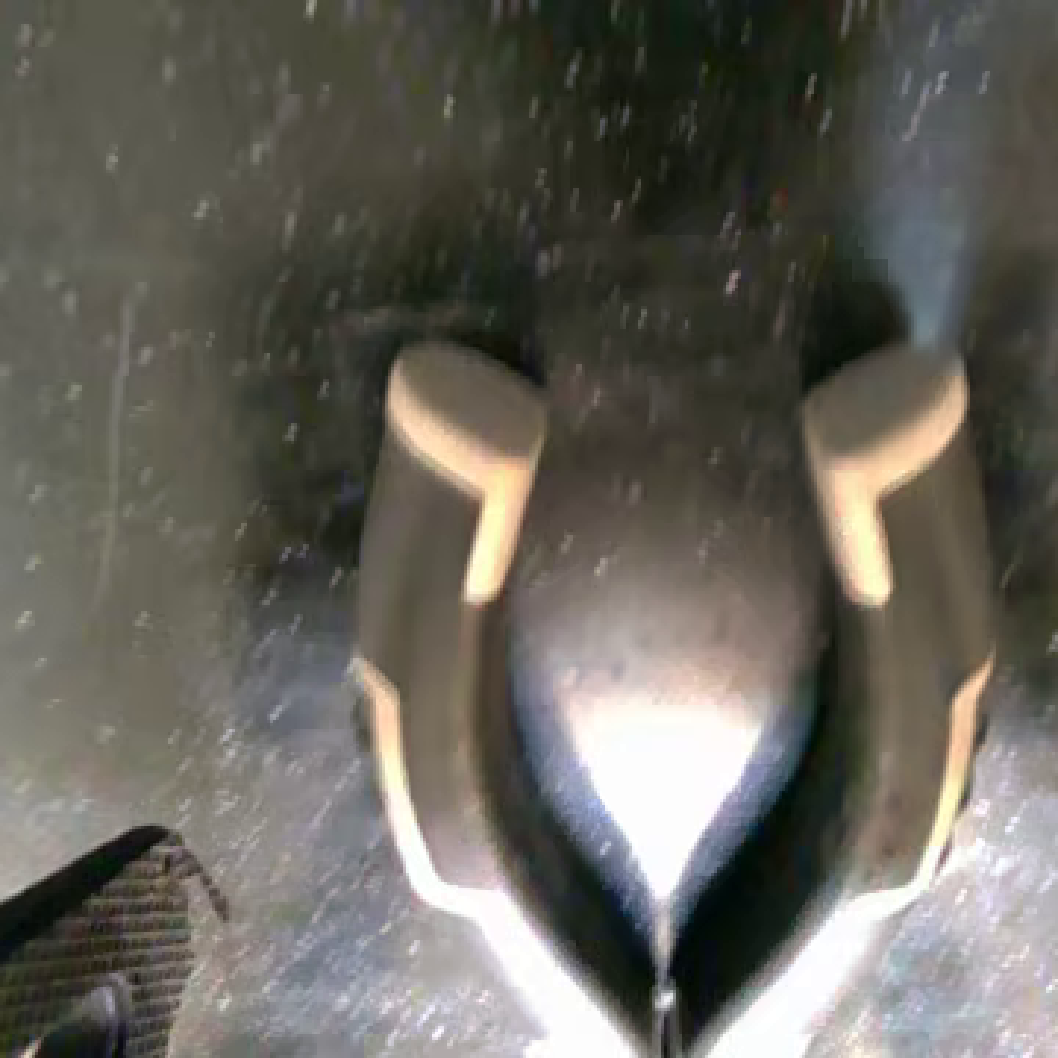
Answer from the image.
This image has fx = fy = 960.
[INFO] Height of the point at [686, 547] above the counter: 0.0cm.
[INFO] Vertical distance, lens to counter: 8.3cm.
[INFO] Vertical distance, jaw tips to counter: 1.6cm.
